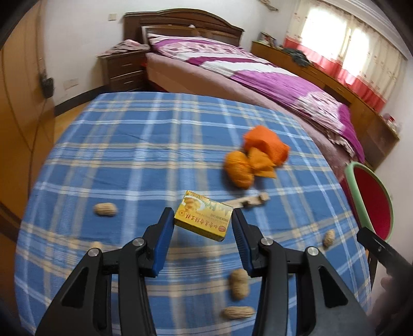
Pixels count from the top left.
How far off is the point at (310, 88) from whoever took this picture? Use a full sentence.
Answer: The camera sees the point at (310, 88) at a depth of 116.6 cm.
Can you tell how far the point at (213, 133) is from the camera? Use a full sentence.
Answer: The point at (213, 133) sits 27.1 cm from the camera.
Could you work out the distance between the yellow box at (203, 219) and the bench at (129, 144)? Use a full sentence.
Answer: The vector from the yellow box at (203, 219) to the bench at (129, 144) has a length of 17.3 cm.
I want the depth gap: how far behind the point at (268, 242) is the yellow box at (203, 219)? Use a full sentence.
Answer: Taking the point at (268, 242) as the reference, the yellow box at (203, 219) is farther away by 4.2 cm.
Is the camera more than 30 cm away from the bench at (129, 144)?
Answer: No
